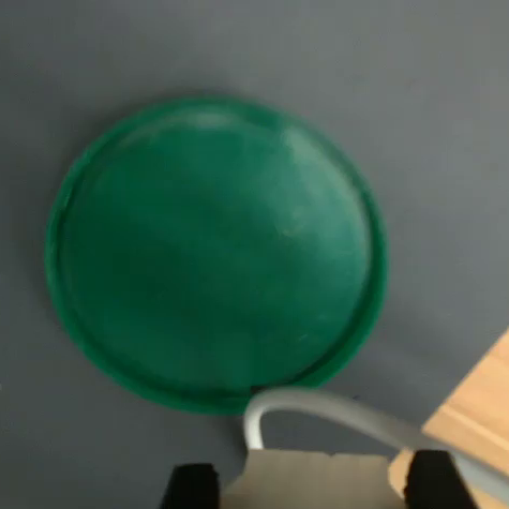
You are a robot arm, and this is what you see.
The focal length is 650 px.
Can you tell me if the lid is narrow enough for a gripper that opens to 49 millimeters?
nope
The lid is fixed. To meet it, should the white terminal go farther from the camera or closer to the camera? Reply with one of those two words.
farther
Should the lid go down or up in the frame in order to reach the white terminal?
down
For the lid, the stationary target, which direction must the white terminal be moved horizontally in the image?
left
